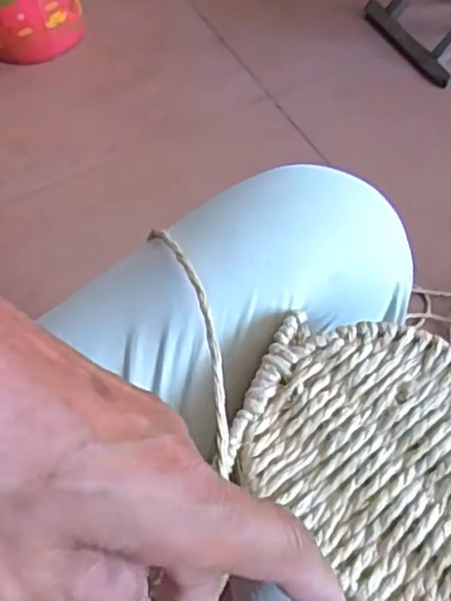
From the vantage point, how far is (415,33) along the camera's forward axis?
120.8 centimetres

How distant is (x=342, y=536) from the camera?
0.267 meters

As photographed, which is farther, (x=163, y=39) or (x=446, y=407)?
(x=163, y=39)

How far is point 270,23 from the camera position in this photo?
4.132 ft

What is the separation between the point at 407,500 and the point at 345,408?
45 mm

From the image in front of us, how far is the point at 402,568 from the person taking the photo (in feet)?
0.847

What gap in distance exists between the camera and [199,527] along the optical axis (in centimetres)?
19.0

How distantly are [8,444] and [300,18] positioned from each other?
1.236 meters

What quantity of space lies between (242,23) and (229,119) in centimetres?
27.1

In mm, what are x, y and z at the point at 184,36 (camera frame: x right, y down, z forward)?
(-78, -507, 1270)

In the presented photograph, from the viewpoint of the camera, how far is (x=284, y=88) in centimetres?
110.1

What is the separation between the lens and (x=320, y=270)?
334 millimetres

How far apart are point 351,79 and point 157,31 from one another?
420 millimetres

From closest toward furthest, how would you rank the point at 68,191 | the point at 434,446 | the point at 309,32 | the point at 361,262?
the point at 434,446
the point at 361,262
the point at 68,191
the point at 309,32

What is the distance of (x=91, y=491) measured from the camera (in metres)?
0.172

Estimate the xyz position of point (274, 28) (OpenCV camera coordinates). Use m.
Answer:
(0.094, -0.516, 1.248)

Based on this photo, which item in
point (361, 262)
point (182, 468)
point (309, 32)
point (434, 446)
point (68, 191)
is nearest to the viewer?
point (182, 468)

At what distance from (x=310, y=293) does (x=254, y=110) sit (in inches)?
33.36

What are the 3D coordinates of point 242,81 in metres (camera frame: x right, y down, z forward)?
(0.030, -0.386, 1.165)

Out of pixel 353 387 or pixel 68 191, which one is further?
pixel 68 191

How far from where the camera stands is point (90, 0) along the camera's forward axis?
1302 mm

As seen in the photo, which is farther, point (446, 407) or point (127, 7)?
point (127, 7)

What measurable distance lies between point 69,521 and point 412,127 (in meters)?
1.000
